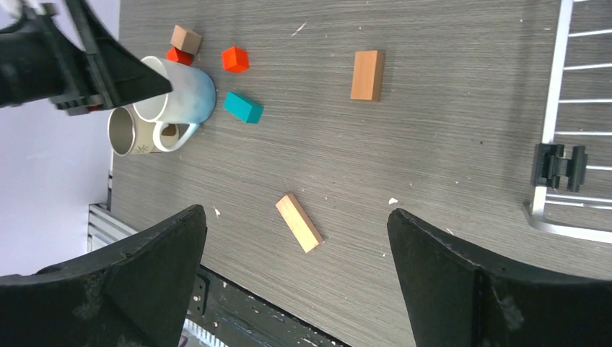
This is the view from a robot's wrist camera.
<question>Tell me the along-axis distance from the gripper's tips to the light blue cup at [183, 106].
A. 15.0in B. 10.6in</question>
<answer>B</answer>
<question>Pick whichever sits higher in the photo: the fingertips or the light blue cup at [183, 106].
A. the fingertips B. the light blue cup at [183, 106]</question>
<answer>B</answer>
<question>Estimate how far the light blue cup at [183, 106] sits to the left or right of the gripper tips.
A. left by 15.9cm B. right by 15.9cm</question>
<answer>A</answer>
